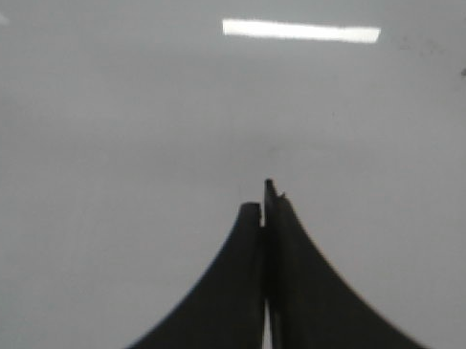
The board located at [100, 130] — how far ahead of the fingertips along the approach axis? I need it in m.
0.239 m more.

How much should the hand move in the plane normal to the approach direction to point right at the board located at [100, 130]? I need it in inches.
The gripper should go 4.9 in to the left and 2.9 in down.

